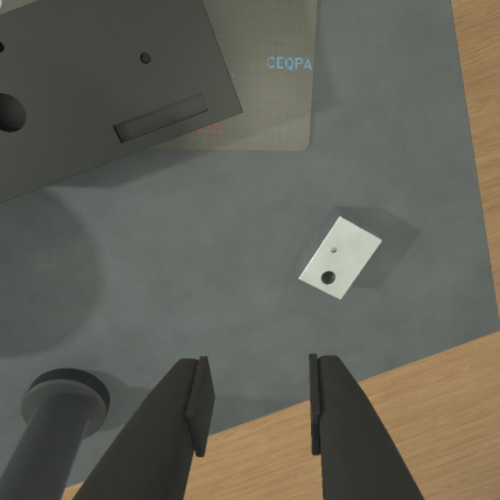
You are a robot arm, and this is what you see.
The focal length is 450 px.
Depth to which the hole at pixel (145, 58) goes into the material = 0.01 m
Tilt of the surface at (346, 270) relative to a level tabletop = 0 degrees
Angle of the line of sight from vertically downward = 23 degrees
